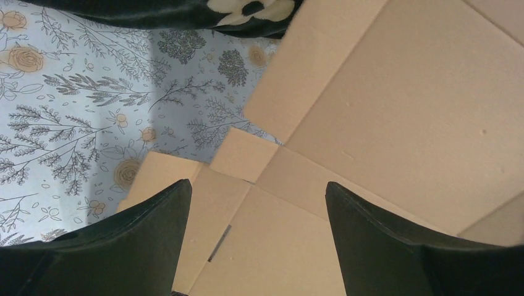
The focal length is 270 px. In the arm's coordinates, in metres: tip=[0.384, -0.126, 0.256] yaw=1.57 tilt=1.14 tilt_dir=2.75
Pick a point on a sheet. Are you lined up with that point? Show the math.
Sheet: at (115, 92)
Going straight down, the gripper lands at: (137, 182)
Offset right in the picture ≈ -0.034 m
Offset up in the picture ≈ 0.110 m
Picture right, in the arm's axes = (cos(yaw), sin(yaw)) = (cos(1.57), sin(1.57)) = (0.001, 1.000)
Picture up, in the arm's axes = (-sin(yaw), cos(yaw)) = (-1.000, 0.001)
Move = offset right × picture right + offset up × picture up = -0.034 × (0.001, 1.000) + 0.110 × (-1.000, 0.001) = (-0.110, -0.034) m
Goal = tip + move = (0.384, -0.126) + (-0.110, -0.034) = (0.274, -0.160) m
Distance to move = √((-0.110)² + (-0.034)²) = 0.115 m
Lined up (within 0.02 m)? 0.115 ≥ 0.02, so no
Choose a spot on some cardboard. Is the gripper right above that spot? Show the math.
Cardboard: at (386, 98)
Going straight down, the gripper lands at: (137, 182)
Offset right in the picture ≈ 0.145 m
Offset up in the picture ≈ 0.079 m
Picture right, in the arm's axes = (cos(yaw), sin(yaw)) = (cos(1.57), sin(1.57)) = (0.001, 1.000)
Picture up, in the arm's axes = (-sin(yaw), cos(yaw)) = (-1.000, 0.001)
Move = offset right × picture right + offset up × picture up = 0.145 × (0.001, 1.000) + 0.079 × (-1.000, 0.001) = (-0.079, 0.145) m
Goal = tip + move = (0.384, -0.126) + (-0.079, 0.145) = (0.305, 0.019) m
Distance to move = √((-0.079)² + 0.145²) = 0.165 m
Lined up (within 0.02 m)? 0.165 ≥ 0.02, so no
